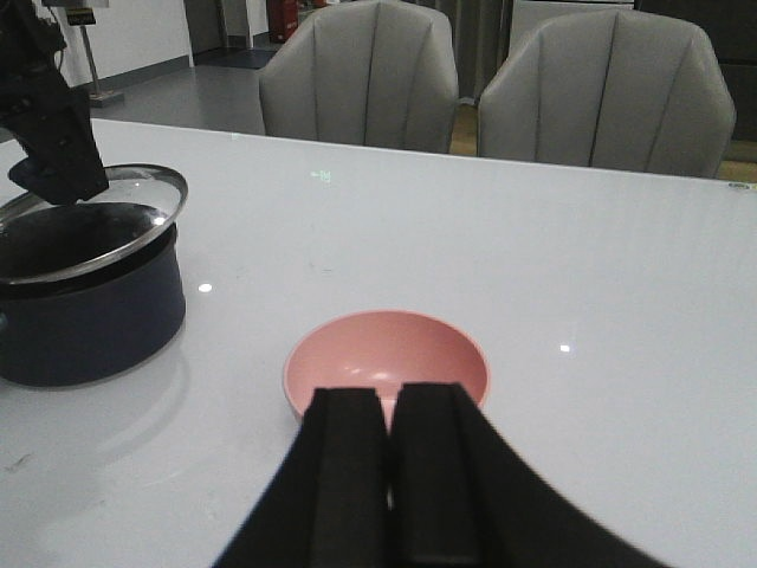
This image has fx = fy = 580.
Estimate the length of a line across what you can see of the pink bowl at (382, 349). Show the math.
Real size: about 13.1 cm
Edge pixels: (285, 367), (486, 367)
Size in the image = 486 - 285 = 201 px
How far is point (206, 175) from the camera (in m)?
0.842
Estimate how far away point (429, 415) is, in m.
0.103
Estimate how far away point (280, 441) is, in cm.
40.0
